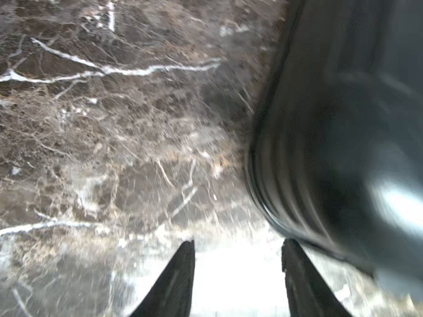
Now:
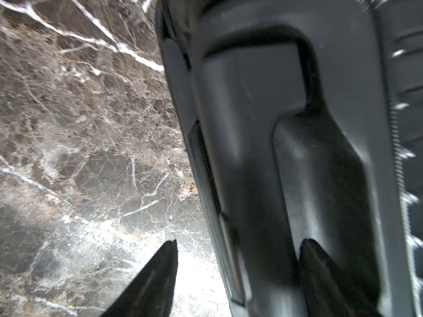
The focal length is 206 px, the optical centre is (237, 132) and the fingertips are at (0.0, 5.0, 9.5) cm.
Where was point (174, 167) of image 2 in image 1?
[198, 152]
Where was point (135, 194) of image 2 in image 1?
[174, 191]
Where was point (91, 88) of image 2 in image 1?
[94, 117]
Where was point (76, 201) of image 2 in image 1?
[124, 223]
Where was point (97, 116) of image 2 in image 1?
[110, 138]
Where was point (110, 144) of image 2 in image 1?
[132, 158]
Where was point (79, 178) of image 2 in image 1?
[118, 200]
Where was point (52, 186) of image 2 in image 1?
[97, 219]
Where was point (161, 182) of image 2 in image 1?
[192, 170]
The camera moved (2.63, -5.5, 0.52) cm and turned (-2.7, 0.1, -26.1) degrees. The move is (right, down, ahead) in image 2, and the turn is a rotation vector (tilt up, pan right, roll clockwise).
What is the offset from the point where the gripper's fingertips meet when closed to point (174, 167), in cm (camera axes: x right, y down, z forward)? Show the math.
Match in image 1: (198, 152)
Lens distortion: small
With the camera's turn undone = (198, 152) rotated by (2.7, -0.1, 26.1) degrees = (195, 123)
Disparity in y = 123 - 167 = -44 px
Pixels from centre = 123 - 132 = -9 px
Depth = (focal length × move down - pixels from centre × move ahead) / disparity = (206 × (-5.5) - (-9) × 0.52) / (-44) = (-1133 - (-4.68)) / (-44) = -1128.32 / (-44) = 25.6 cm
Right of the camera ≈ -7.8 cm
Down from the camera ≈ 4.1 cm
Offset = (right, down, depth) - fingertips = (-7.8, 4.1, 25.6) - (0.0, 5.0, 9.5) = (-7.8, -0.9, 16.1) cm
Between the fingers? no
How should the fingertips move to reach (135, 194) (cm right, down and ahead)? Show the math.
Match in image 1: (174, 191)
Lens distortion: small
With the camera's turn undone = (174, 191) rotated by (2.7, -0.1, 26.1) degrees = (157, 148)
Disparity in y = 148 - 194 = -46 px
Pixels from centre = 148 - 132 = 16 px
Depth = (focal length × move down - pixels from centre × move ahead) / disparity = (206 × (-5.5) - 16 × 0.52) / (-46) = (-1133 - 8.32) / (-46) = -1141.32 / (-46) = 24.8 cm
Right of the camera ≈ -12.2 cm
Down from the camera ≈ 6.9 cm
Offset = (right, down, depth) - fingertips = (-12.2, 6.9, 24.8) - (0.0, 5.0, 9.5) = (-12.2, 1.9, 15.3) cm
Between the fingers? no
